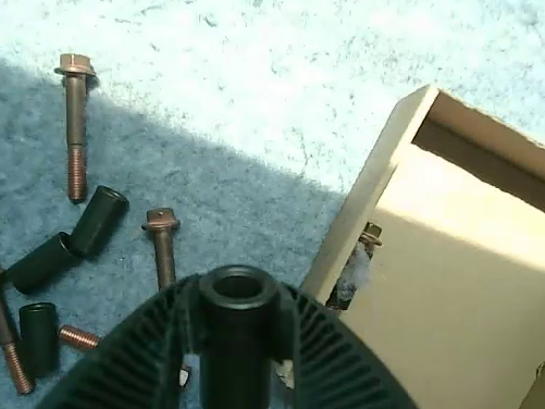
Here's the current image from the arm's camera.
The camera is separated from the cardboard box located at (469, 299) by 28.3cm.
The range from the camera to the black sleeve located at (233, 337) is 11.3cm.
The depth at the spot at (35, 199) is 26.6cm.
From the lens, the spot at (56, 364) is about 26.5cm away.
The depth of the spot at (385, 160) is 23.3cm.
The real-world distance between the spot at (35, 199) and the black sleeve located at (233, 337) is approximately 19.7cm.
